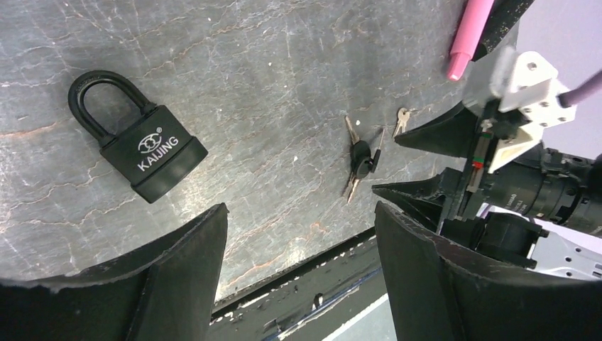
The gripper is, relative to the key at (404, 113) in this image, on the left.
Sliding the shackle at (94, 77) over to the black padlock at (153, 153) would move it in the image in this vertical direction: down.
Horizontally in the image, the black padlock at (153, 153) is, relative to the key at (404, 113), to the left.
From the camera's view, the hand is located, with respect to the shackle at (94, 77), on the right.
